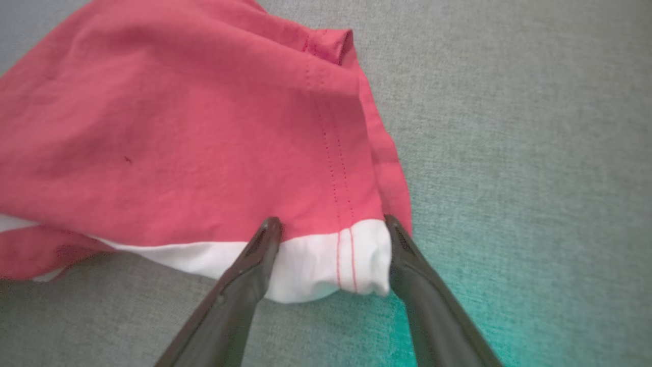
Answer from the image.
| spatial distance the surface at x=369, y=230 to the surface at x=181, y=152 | 83 millimeters |
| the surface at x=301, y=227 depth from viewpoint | 103 millimeters |
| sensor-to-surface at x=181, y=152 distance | 103 millimeters |
